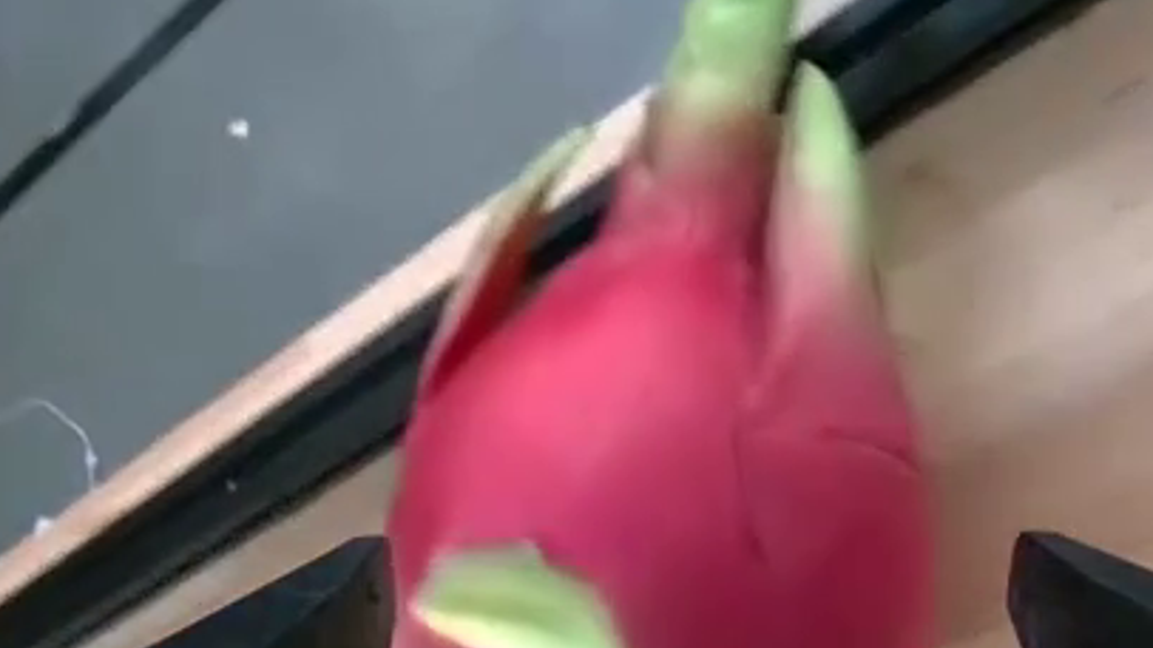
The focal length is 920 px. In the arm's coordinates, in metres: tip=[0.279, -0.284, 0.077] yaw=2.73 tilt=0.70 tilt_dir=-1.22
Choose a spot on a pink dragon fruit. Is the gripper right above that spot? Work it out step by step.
Pink dragon fruit: pixel (663, 535)
Where the gripper would land: (764, 565)
Offset right in the image ~ -0.010 m
Offset up in the image ~ 0.003 m
Image right, in the arm's axes = (cos(yaw), sin(yaw)) = (cos(2.73), sin(2.73)) = (-0.916, 0.400)
Image up, in the arm's axes = (-sin(yaw), cos(yaw)) = (-0.400, -0.916)
Move = offset right * image right + offset up * image up = -0.010 * (-0.916, 0.400) + 0.003 * (-0.400, -0.916) = (0.008, -0.007) m
Goal = tip + move = (0.279, -0.284) + (0.008, -0.007) = (0.287, -0.291) m
Length of the move = sqrt(0.008**2 + (-0.007)**2) = 0.011 m
Lined up (within 0.02 m)? 0.011 < 0.02, so yes
